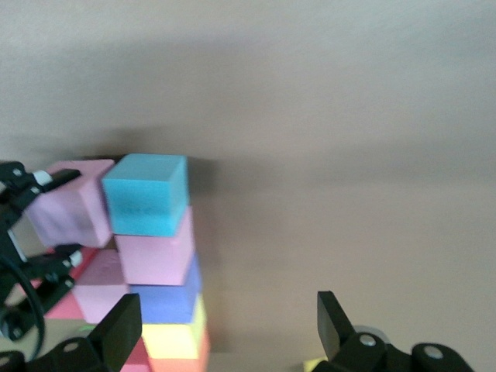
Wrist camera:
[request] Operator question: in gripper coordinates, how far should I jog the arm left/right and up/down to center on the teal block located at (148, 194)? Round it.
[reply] The in-plane displacement from the gripper axis to the teal block located at (148, 194) amounts to 8 centimetres left and 4 centimetres up.
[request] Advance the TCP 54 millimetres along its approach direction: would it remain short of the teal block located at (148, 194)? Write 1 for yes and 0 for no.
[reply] 1
